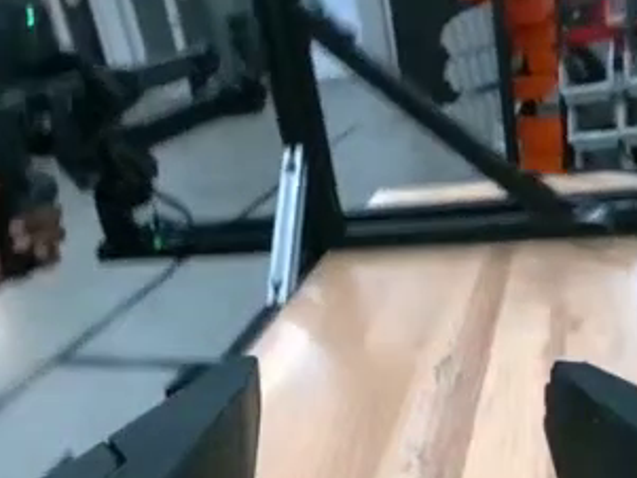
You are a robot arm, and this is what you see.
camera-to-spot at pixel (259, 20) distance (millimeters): 607
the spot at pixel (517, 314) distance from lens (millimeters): 499
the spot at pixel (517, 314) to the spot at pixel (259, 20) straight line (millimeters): 334
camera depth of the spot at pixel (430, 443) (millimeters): 382
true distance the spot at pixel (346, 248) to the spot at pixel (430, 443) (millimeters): 322
